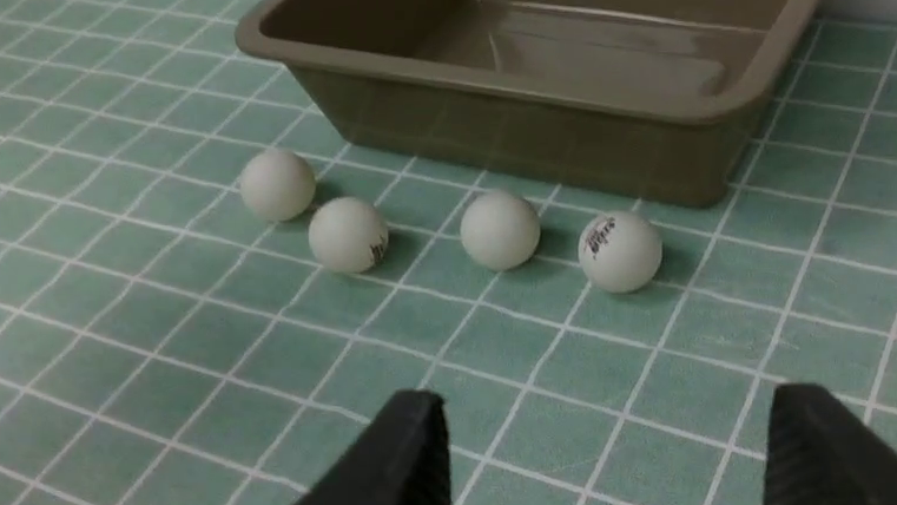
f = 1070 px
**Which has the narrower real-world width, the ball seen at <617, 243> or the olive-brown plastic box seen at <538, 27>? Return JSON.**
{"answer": "ball"}

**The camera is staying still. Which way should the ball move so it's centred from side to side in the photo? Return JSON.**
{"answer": "left"}

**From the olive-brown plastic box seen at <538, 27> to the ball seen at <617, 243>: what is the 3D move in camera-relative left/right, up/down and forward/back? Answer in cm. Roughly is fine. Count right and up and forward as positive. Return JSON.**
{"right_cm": 4, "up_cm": -14, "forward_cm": -22}

